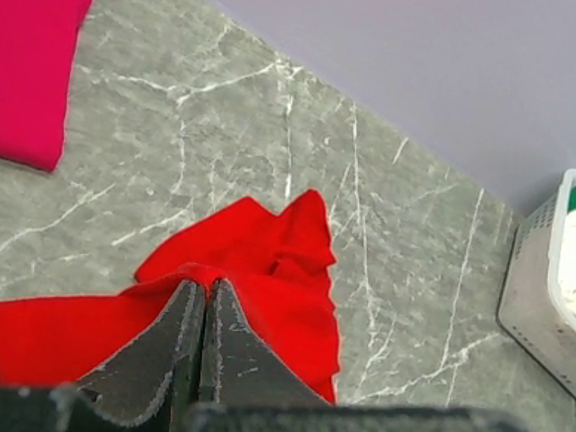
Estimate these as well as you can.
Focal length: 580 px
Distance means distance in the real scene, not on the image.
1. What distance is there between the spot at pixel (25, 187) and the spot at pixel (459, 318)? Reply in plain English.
I get 50.6 cm.
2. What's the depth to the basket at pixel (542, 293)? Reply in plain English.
Estimated at 67.7 cm.
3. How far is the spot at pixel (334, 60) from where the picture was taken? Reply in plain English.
It's about 72.1 cm away.
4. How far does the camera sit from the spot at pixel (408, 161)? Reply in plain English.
I'd estimate 77.6 cm.
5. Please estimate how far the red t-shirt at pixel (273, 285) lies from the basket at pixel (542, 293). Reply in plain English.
Just about 34.8 cm.
